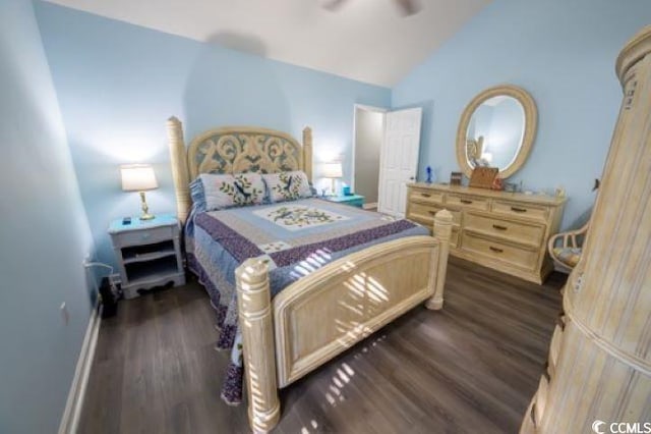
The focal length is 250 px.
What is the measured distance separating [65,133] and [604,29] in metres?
4.96

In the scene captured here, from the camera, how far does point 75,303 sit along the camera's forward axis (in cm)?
165

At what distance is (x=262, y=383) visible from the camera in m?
1.18

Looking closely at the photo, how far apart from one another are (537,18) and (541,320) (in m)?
3.11

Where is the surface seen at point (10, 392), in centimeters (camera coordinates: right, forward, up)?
(-107, 87, -60)

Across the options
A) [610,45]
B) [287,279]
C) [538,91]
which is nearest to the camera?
[287,279]

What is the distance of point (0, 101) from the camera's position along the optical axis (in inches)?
47.4

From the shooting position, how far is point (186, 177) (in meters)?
2.78

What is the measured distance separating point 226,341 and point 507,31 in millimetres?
4249

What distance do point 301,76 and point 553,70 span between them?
290 cm

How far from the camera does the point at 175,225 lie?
241 cm

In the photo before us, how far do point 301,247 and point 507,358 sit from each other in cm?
154

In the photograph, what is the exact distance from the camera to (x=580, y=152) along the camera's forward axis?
8.58 feet

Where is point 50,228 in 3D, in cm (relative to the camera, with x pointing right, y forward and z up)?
(-162, 150, -7)

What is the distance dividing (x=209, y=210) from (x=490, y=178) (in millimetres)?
3332

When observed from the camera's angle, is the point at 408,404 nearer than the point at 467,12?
Yes

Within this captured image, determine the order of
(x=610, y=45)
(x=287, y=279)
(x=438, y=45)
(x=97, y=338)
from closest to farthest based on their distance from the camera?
(x=287, y=279)
(x=97, y=338)
(x=610, y=45)
(x=438, y=45)

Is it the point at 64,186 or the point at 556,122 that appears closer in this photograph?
the point at 64,186

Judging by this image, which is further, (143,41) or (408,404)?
(143,41)

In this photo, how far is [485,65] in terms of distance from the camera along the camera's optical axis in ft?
10.6

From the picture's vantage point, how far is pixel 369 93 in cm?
425

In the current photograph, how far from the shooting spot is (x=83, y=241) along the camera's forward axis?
2135 millimetres

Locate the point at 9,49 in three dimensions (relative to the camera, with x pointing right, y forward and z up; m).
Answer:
(-1.76, 1.42, 0.93)
